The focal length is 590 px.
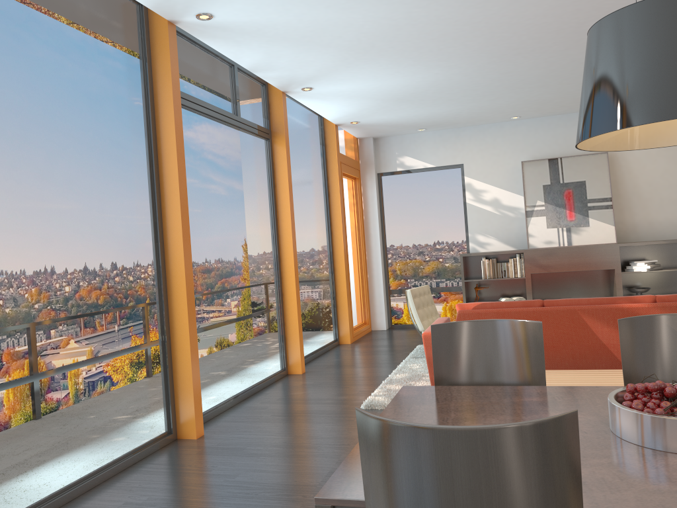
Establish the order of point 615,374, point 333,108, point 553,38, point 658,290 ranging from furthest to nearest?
point 658,290 > point 333,108 > point 553,38 > point 615,374

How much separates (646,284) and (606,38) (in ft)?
25.3

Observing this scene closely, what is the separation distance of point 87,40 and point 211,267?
2.08 meters

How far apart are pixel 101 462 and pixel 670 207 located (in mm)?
8084

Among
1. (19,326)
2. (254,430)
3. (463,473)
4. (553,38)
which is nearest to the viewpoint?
(463,473)

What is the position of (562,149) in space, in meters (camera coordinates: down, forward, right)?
(-1.50, 8.84, 3.37)

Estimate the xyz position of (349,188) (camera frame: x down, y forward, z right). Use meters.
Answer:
(-0.96, 9.26, 0.17)

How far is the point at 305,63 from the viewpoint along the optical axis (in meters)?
5.61

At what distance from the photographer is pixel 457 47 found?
548 centimetres

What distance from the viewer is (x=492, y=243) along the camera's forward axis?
916 centimetres

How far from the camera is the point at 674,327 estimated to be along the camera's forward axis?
8.00ft

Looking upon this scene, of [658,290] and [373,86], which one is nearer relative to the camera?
[373,86]

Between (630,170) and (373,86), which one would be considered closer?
(373,86)

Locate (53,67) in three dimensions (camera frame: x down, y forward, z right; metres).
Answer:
(-1.09, 3.52, -1.71)

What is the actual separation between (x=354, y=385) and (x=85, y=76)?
3.64 metres

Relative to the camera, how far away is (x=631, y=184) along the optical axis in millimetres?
8564

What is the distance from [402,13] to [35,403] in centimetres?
372

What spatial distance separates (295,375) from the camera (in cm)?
646

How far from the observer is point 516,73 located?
6.45 m

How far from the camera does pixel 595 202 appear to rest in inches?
334

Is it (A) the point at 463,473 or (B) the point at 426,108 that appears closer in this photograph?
(A) the point at 463,473

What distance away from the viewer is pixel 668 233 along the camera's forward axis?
843cm

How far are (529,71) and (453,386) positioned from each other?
493 centimetres
